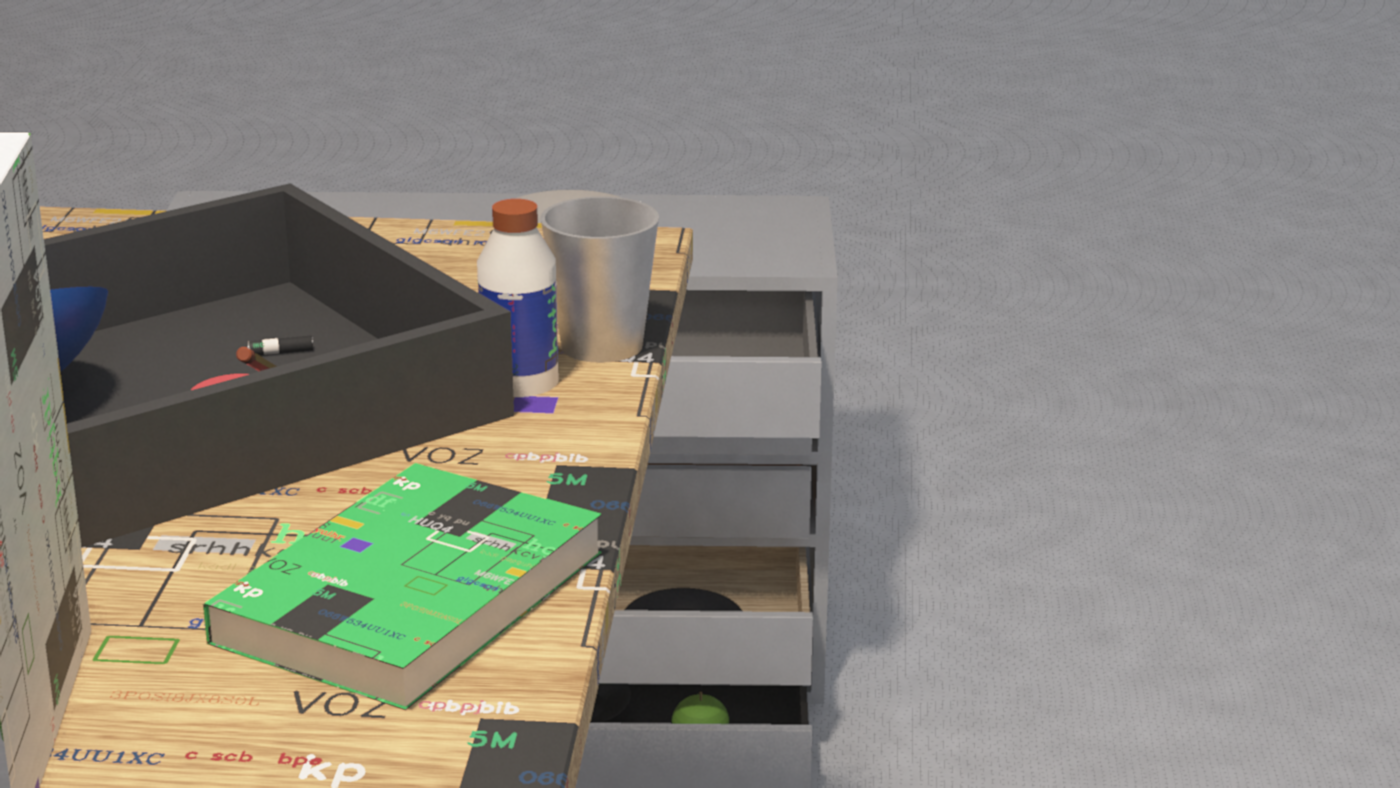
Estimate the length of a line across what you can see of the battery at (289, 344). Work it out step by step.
Real size ≈ 4.3 cm
Endpoints: (249, 348), (312, 342)
Size in the image = sqrt((312 - 249)^2 + (348 - 342)^2) = 63 px
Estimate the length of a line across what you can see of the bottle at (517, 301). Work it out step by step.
Real size ≈ 13.3 cm
Endpoints: (514, 199), (520, 396)
Size in the image = sqrt((520 - 514)^2 + (396 - 199)^2) = 197 px
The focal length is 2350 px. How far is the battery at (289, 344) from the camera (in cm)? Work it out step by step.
Distance = focal length * real size / size in the image = 2350 * 4.3 / 63 = 160.4 cm
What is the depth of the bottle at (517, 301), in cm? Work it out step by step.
Distance = focal length * real size / size in the image = 2350 * 13.3 / 197 = 158.7 cm
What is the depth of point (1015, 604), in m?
3.014
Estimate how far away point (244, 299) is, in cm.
171.7
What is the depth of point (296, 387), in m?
1.435
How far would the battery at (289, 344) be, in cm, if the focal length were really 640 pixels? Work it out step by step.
Distance = focal length * real size / size in the image = 640 * 4.3 / 63 = 43.7 cm
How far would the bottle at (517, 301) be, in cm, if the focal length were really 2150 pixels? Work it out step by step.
Distance = focal length * real size / size in the image = 2150 * 13.3 / 197 = 145.2 cm
